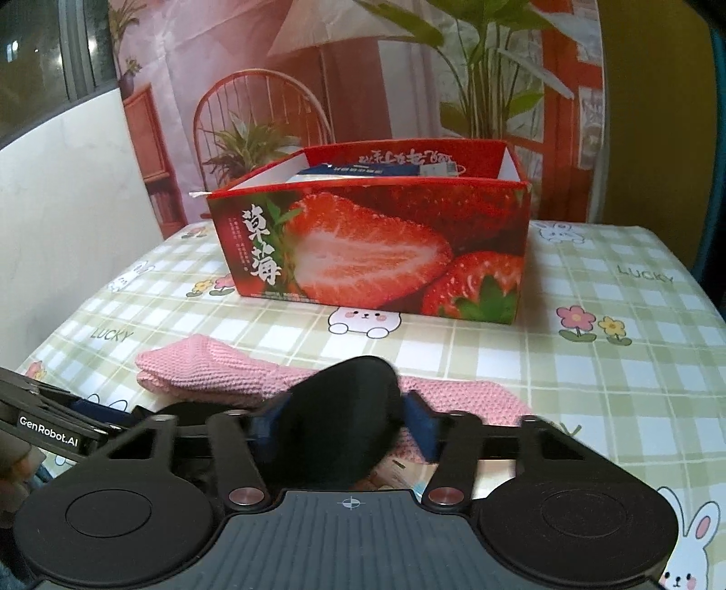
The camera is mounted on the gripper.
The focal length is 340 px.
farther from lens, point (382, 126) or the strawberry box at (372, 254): Point (382, 126)
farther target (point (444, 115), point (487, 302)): Point (444, 115)
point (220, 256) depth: 50.8 centimetres
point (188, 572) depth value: 3.6 centimetres
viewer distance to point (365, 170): 37.1 centimetres
